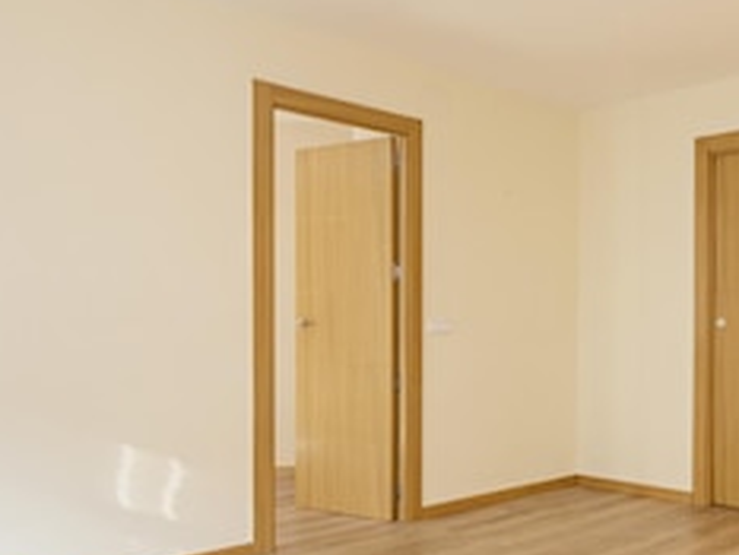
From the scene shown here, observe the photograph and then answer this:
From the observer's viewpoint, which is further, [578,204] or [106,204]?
[578,204]

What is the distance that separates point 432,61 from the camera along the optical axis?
16.4ft

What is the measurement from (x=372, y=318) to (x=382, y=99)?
1.26 metres

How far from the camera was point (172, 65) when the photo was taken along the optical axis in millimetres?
4194

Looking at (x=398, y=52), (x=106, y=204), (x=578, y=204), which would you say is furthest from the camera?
(x=578, y=204)

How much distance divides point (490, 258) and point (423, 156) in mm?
779

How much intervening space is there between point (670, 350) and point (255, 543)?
9.00ft

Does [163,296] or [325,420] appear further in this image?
[325,420]

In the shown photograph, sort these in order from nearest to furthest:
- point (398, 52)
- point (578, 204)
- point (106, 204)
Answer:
1. point (106, 204)
2. point (398, 52)
3. point (578, 204)

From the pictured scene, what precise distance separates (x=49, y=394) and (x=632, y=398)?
337cm

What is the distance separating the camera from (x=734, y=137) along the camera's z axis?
4.71m

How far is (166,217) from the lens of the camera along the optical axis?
4.14m

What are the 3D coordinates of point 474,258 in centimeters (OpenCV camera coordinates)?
(69, -11, 522)

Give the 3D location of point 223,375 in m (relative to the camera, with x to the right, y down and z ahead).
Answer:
(-0.63, 0.48, 4.24)

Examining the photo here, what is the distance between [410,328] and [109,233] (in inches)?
65.5

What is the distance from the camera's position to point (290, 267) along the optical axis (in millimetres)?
6954

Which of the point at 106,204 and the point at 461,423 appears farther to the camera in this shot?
the point at 461,423

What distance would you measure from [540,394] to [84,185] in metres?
2.99

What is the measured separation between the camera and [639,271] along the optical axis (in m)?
5.33

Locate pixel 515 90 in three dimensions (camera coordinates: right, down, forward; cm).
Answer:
(99, -122, 545)

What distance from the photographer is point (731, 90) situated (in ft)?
15.7

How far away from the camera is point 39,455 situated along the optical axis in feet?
12.4

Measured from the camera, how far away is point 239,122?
4.36m
